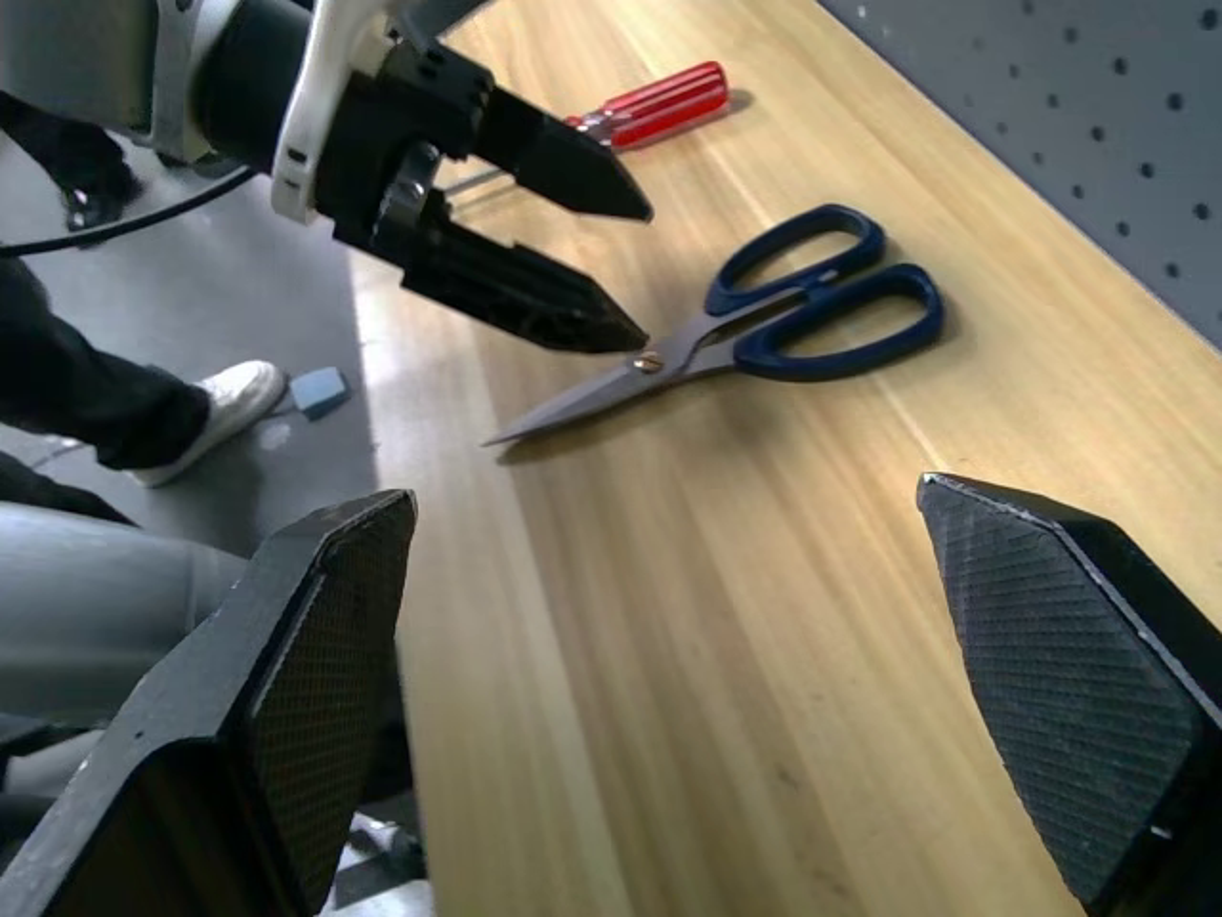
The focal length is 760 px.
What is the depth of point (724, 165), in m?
0.348
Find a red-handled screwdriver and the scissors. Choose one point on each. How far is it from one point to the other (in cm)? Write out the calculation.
Red-handled screwdriver: at (659, 109), depth ≈ 37.6 cm
Scissors: at (816, 295), depth ≈ 28.6 cm
Offset in the image plane ≈ 12.4 cm
Depth offset = 37.6 − 28.6 = 9.0 cm
Total distance = √(offset in the image plane² + depth offset²) = √(12.4² + 9.0²) = 15.3 cm
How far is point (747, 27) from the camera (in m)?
0.406
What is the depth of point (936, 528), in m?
0.099
